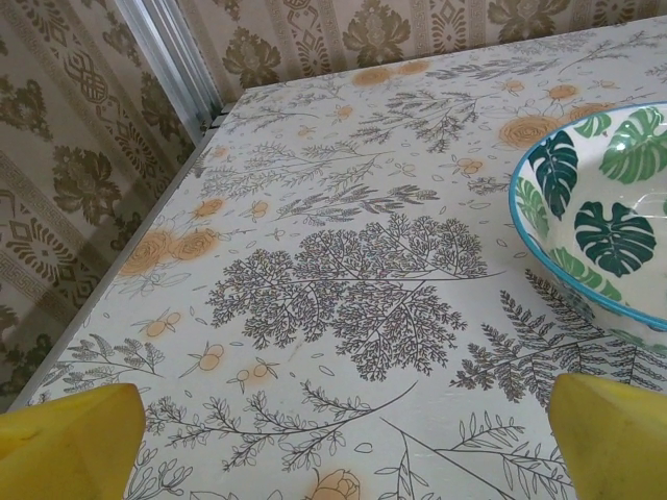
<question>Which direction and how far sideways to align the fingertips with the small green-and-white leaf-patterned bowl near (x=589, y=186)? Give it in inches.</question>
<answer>Taken left-right from the claw, the small green-and-white leaf-patterned bowl near (x=589, y=186) is located 4.5 inches right.</answer>
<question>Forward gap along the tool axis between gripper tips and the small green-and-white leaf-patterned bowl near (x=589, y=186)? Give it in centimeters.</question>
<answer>Only counting the approach direction, the small green-and-white leaf-patterned bowl near (x=589, y=186) is forward of the fingertip plane by 11.2 centimeters.</answer>
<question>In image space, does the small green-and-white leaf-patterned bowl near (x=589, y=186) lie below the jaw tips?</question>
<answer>No.</answer>
